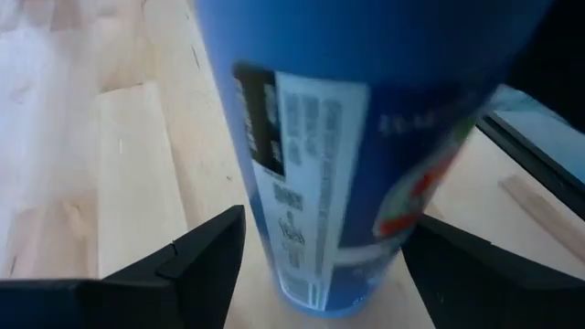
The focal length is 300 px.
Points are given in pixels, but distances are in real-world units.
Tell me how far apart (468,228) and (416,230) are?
0.249 ft

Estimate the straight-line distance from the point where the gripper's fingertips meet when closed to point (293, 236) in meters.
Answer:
0.04

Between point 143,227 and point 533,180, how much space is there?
214 millimetres

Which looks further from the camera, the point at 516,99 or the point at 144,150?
the point at 516,99

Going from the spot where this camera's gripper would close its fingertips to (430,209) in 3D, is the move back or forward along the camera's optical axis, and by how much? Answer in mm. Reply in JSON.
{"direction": "forward", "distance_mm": 45}

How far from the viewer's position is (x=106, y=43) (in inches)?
10.52

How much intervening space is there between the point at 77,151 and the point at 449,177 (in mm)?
228

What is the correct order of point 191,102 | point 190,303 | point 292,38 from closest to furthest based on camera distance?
point 292,38 < point 190,303 < point 191,102

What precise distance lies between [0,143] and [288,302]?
0.702 ft

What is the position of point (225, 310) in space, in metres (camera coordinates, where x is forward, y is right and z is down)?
(0.086, -0.020, 0.042)

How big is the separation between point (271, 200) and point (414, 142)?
3.1 centimetres

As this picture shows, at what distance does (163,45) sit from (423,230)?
0.877ft

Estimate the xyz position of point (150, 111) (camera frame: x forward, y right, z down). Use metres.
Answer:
(0.209, -0.103, -0.040)

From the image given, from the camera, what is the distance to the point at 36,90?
0.23 meters

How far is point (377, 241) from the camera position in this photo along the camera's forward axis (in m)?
0.07

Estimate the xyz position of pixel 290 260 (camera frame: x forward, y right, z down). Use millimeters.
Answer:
(80, -1, 25)

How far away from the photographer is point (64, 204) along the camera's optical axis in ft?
0.53

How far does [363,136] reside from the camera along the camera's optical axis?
1.77 inches

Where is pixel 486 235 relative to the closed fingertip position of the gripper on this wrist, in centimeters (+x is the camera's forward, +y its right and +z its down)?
(3.6, 8.5, 1.5)

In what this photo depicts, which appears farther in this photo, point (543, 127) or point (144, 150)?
point (543, 127)

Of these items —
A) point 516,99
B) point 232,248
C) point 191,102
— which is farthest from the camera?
point 516,99

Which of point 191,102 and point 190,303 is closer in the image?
point 190,303

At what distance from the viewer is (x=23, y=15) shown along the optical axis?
0.999ft

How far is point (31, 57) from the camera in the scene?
0.839 feet

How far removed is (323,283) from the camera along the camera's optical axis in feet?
0.28

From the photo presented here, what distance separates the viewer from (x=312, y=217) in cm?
6.2

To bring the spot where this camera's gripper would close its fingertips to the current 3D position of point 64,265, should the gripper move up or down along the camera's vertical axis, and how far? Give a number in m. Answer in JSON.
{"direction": "down", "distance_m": 0.028}
